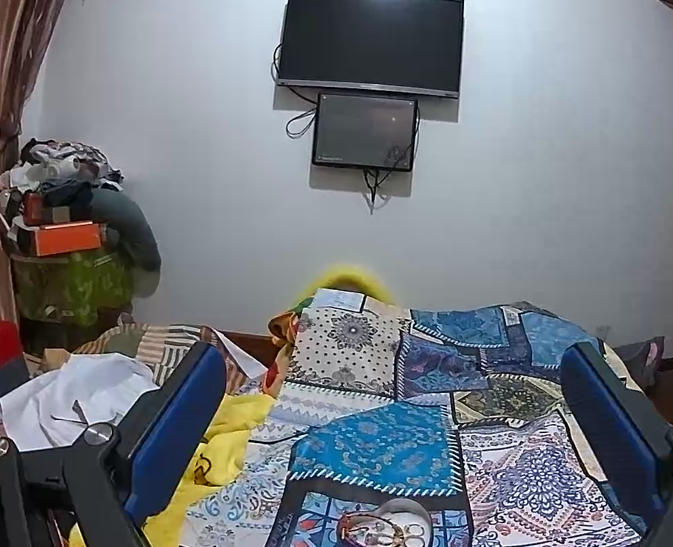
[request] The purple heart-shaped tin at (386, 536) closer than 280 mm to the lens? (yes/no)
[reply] no
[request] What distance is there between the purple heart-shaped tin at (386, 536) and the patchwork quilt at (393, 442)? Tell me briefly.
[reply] Close to 192 mm.
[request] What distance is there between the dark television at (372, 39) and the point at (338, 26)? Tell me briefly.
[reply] Straight line: 150 mm.
